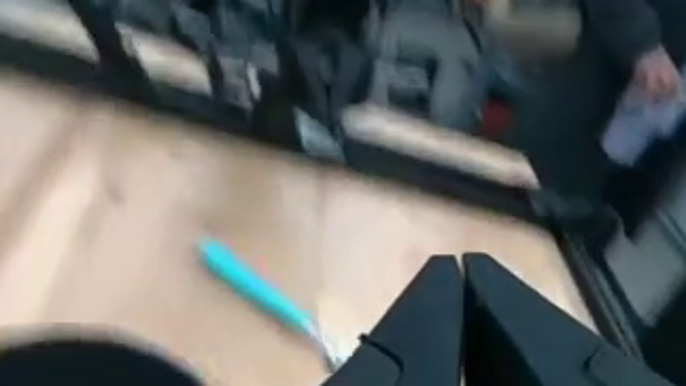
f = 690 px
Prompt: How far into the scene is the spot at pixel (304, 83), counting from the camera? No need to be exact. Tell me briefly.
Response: About 53 cm.

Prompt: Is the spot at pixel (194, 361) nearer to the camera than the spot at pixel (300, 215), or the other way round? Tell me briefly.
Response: The closer one is the spot at pixel (194, 361).

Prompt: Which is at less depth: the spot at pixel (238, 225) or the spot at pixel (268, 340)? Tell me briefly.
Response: The spot at pixel (268, 340) is closer.

